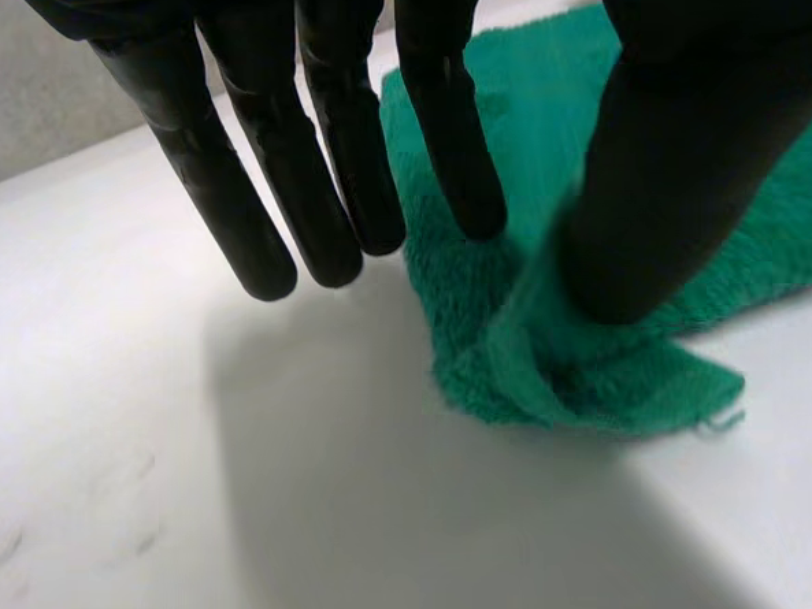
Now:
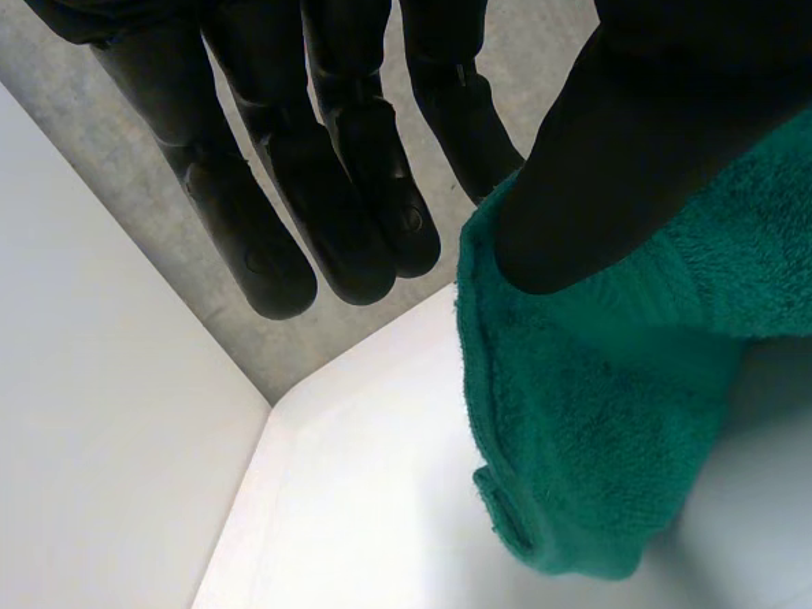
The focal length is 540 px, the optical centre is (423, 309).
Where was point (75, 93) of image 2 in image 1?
out of view
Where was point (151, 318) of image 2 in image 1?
out of view
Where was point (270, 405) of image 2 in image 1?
out of view
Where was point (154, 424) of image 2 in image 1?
out of view
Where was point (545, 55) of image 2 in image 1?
out of view
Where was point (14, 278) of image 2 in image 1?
out of view
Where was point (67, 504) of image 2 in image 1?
out of view
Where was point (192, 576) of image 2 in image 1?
out of view
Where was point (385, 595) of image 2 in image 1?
out of view
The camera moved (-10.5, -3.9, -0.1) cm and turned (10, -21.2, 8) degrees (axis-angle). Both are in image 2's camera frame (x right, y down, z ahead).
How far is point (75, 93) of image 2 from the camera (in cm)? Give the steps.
In image 1: out of view, so can't triangulate
Estimated depth ~ 59.8 cm
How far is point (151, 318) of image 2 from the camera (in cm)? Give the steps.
In image 1: out of view, so can't triangulate
Estimated depth ~ 57.8 cm
